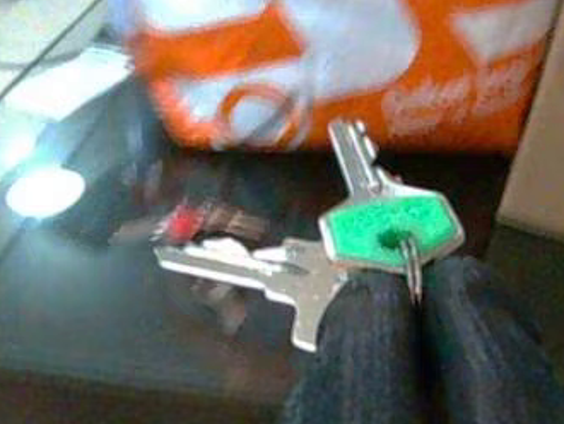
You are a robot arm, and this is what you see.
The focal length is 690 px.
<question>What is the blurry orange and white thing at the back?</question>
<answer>It looks like a printed bag or package.</answer>
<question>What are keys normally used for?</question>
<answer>They are used to open and close locks.</answer>
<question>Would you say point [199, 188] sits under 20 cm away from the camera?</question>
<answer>No.</answer>
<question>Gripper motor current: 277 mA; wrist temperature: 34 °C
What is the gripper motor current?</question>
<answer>277 mA</answer>
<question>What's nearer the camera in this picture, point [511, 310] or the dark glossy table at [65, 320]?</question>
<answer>Point [511, 310].</answer>
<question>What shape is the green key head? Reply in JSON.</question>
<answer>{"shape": "elongated hexagon"}</answer>
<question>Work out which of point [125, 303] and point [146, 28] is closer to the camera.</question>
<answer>Point [125, 303].</answer>
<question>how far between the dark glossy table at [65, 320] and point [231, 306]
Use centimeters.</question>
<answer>9 cm.</answer>
